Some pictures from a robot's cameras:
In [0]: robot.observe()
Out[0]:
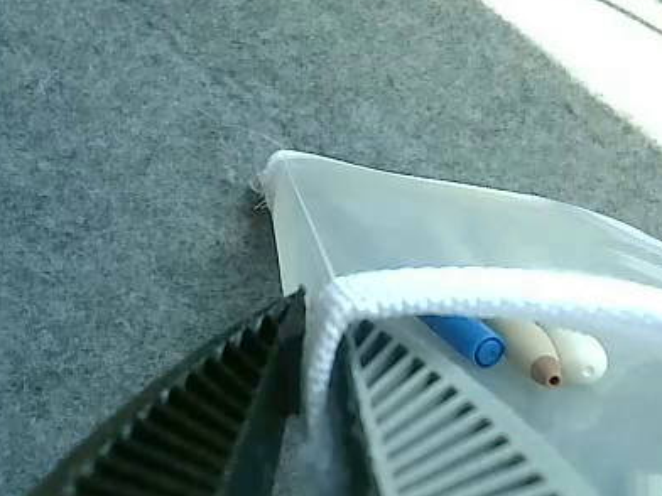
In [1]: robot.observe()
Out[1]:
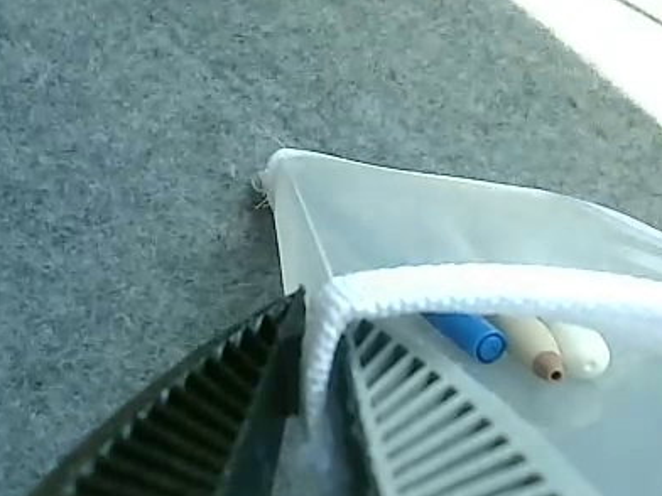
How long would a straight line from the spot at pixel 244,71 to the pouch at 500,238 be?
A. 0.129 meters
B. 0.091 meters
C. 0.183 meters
A
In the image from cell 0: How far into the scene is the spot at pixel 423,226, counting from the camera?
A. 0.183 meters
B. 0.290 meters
B
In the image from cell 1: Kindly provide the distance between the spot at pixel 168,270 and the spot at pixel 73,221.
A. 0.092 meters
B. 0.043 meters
B
